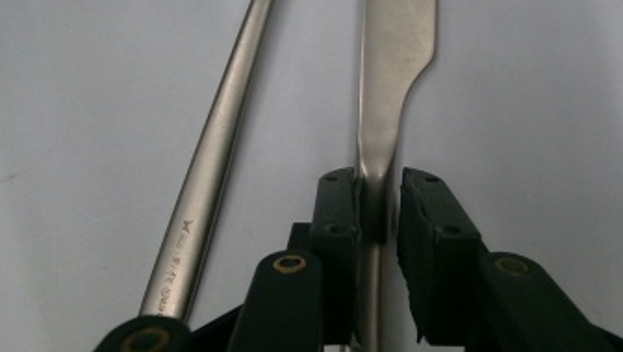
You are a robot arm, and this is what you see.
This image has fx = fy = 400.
In this photo, does the spot at pixel (x=206, y=154) lie less than 6.8 centimetres from the point the shot was taken from? (Y/N)
Answer:
N
In this photo, does the knife at pixel (x=394, y=32) lie less than 4.5 centimetres from the point the shot was taken from? (Y/N)
Answer:
N
In this photo, does the spot at pixel (x=479, y=58) lie less than 5.5 centimetres from the point the shot was taken from? (Y/N)
Answer:
N
In this photo, does the spot at pixel (x=106, y=41) lie less than 6 centimetres from the point the shot was taken from? (Y/N)
Answer:
N
